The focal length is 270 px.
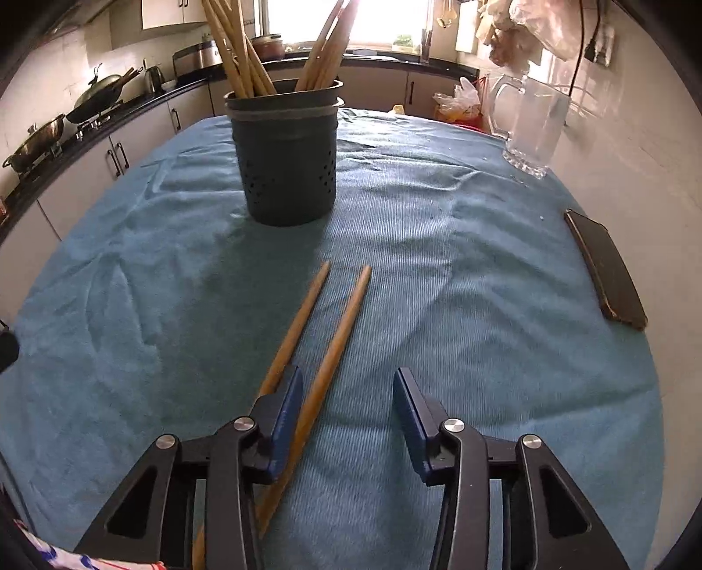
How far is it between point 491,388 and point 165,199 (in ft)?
1.09

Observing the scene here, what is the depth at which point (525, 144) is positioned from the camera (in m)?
0.28

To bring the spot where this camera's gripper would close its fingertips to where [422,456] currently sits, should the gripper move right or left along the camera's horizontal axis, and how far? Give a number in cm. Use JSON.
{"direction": "right", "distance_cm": 2.2}

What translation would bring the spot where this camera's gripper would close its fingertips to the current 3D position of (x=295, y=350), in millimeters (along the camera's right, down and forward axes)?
(-27, -12, 8)

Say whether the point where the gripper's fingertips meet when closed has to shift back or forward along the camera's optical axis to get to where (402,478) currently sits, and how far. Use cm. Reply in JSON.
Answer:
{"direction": "back", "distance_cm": 2.9}

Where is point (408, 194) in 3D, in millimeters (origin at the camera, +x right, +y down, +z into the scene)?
(56, -99, 228)

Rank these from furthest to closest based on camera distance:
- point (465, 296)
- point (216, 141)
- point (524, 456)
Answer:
point (216, 141)
point (465, 296)
point (524, 456)

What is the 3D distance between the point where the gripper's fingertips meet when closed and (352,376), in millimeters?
2

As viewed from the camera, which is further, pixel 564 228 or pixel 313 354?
pixel 564 228

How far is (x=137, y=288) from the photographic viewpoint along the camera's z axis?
15.8cm

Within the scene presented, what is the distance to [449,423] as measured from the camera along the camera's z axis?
3.06 inches

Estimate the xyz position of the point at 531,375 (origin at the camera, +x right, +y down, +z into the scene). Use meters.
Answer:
(0.110, 0.043, 0.129)

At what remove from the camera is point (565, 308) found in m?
0.16

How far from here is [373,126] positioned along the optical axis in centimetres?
34.6

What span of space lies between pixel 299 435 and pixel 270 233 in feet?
0.47

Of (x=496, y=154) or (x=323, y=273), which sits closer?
(x=323, y=273)

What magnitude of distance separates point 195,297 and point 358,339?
10.8 centimetres

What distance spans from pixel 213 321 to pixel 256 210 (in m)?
0.09

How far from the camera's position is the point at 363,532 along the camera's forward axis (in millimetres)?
84

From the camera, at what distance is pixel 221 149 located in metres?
0.30

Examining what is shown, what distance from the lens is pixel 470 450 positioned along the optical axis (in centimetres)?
6.4

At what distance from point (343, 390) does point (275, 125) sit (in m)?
0.15

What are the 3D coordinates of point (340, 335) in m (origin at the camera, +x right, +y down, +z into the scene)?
(-0.003, 0.017, 0.141)

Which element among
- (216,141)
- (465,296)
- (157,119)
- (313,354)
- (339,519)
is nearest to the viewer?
(339,519)

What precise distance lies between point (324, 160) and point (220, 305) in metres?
0.12

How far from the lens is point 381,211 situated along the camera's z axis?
0.688 feet

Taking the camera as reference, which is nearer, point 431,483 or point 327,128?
point 431,483
